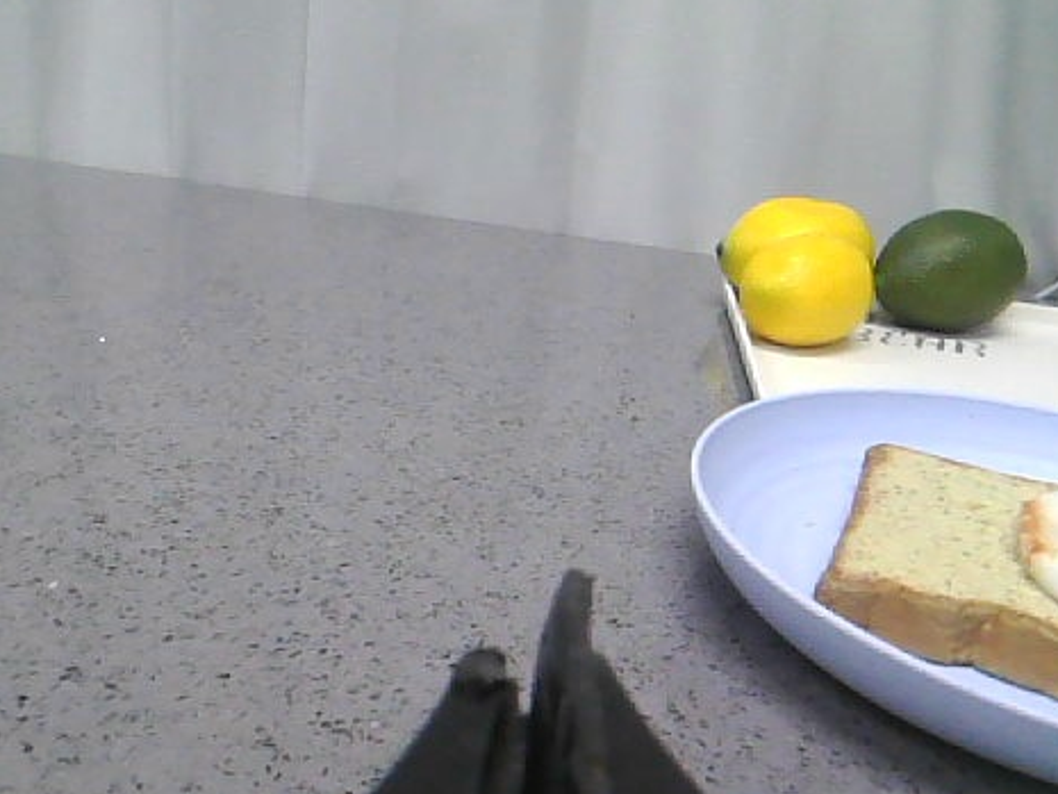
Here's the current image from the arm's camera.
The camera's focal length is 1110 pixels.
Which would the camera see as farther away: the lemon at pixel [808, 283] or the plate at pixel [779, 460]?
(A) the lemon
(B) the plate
(A)
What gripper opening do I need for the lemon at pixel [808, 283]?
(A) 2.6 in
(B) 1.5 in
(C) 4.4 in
(A)
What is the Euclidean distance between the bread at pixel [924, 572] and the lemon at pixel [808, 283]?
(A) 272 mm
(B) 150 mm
(A)
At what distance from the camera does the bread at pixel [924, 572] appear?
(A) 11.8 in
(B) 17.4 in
(A)
